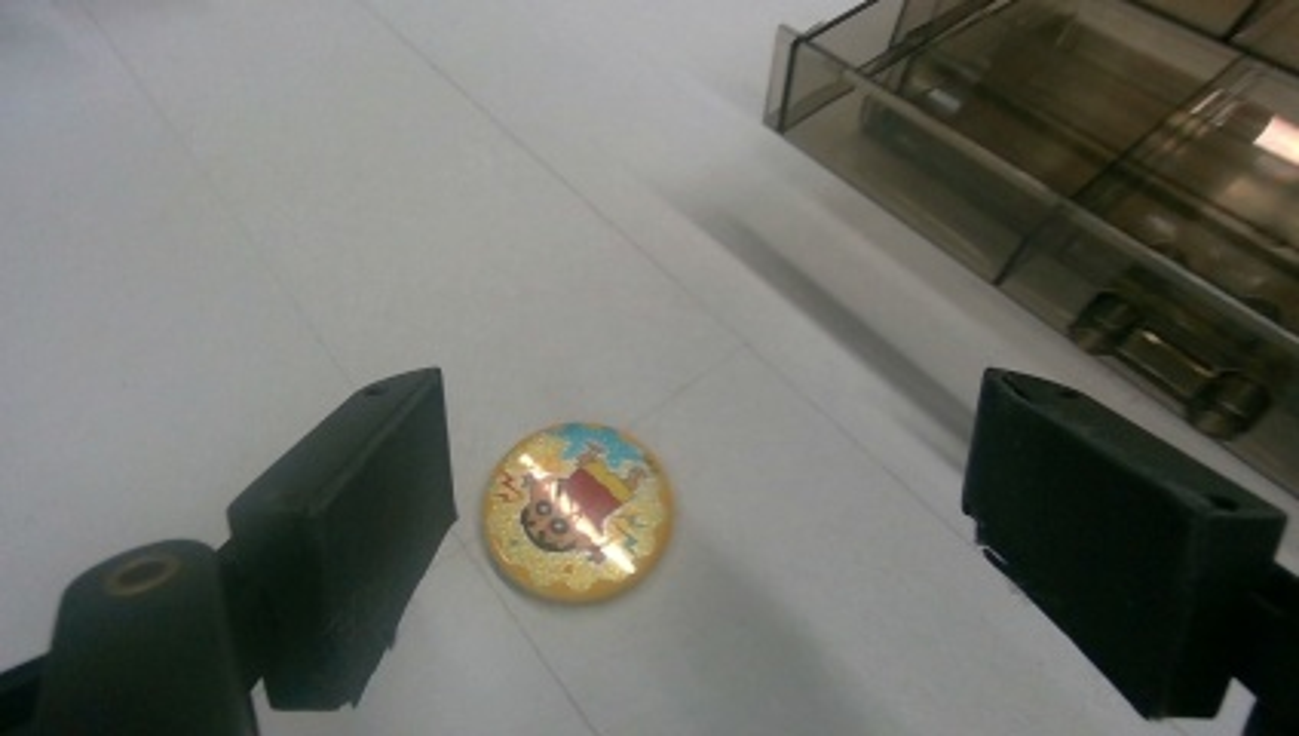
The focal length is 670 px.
What width must the gripper clear to close on the round badge near <580, 492>? Reply in plain English. Answer: Best guess: 4.3 cm.
Let me know the depth of the round badge near <580, 492>. Reply in plain English. Answer: Approximately 15.5 cm.
